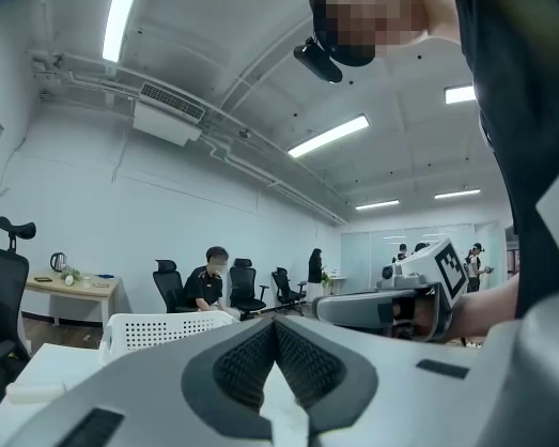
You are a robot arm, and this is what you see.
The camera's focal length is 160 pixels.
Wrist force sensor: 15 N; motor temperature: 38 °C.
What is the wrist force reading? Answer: 15 N.
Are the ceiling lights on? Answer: Yes, they are lit.
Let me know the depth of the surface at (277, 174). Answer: Depth: 3.68 m.
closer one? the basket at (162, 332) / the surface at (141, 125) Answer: The basket at (162, 332) is closer.
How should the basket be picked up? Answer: Grip it firmly by the rim and keep it level as you lift.
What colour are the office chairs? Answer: Black.
